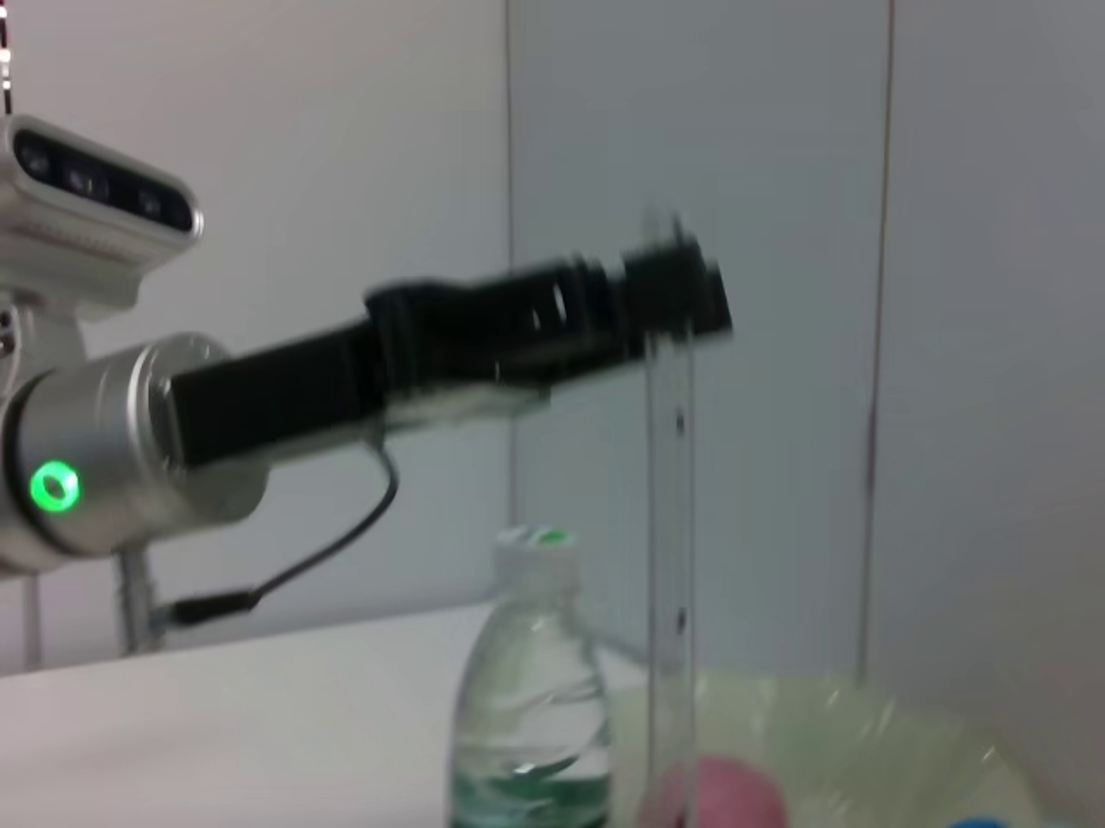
> 4cm: is the bottle cap near (536, 556) wider than that?
no
